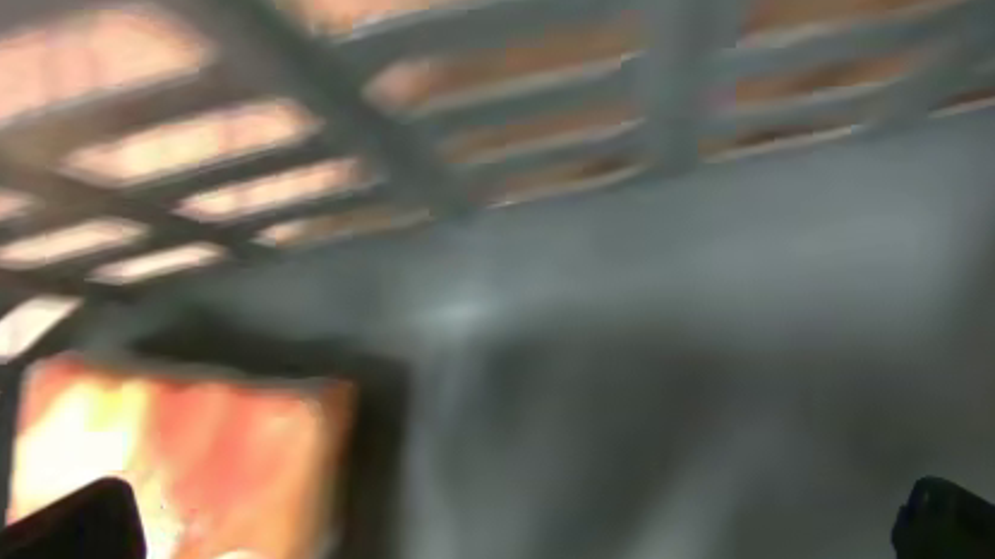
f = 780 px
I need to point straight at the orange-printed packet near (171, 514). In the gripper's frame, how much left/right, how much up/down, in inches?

It's 2.2 inches left and 0.9 inches down in the gripper's frame.

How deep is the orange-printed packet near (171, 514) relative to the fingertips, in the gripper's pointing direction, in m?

The orange-printed packet near (171, 514): 0.024 meters.

